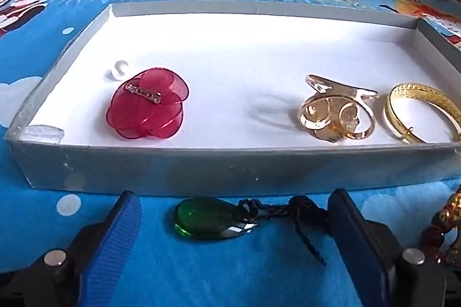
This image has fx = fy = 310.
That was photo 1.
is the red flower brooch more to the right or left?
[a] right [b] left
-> b
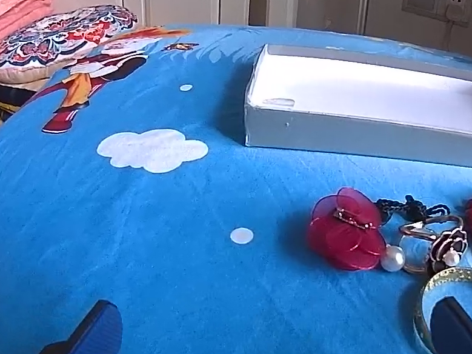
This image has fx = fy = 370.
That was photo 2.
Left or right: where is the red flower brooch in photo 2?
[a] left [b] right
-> b
